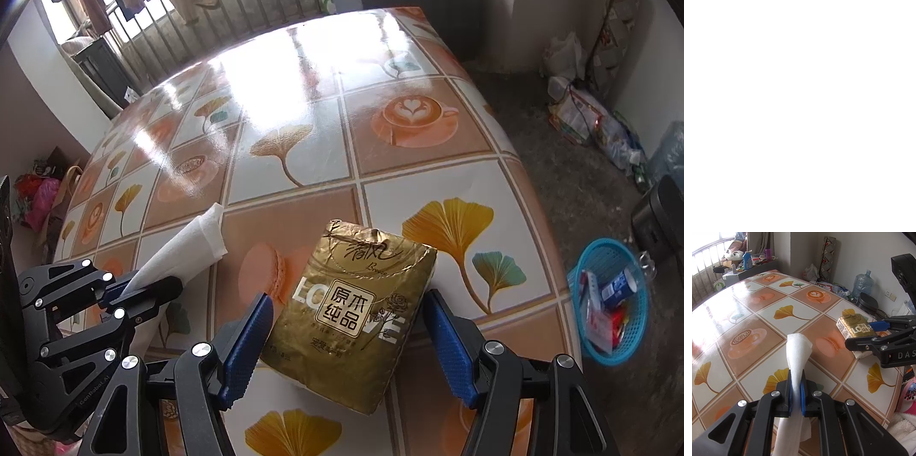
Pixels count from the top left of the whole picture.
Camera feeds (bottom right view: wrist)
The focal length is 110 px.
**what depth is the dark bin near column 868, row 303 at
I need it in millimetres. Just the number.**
838

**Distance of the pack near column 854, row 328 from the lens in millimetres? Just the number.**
148

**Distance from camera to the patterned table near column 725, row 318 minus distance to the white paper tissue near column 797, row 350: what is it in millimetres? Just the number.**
64

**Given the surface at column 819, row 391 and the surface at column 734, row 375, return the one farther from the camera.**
surface at column 734, row 375

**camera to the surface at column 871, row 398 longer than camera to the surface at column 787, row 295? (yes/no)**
no

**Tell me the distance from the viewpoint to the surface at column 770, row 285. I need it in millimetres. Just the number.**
274

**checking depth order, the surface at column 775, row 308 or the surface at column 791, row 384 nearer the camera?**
surface at column 791, row 384

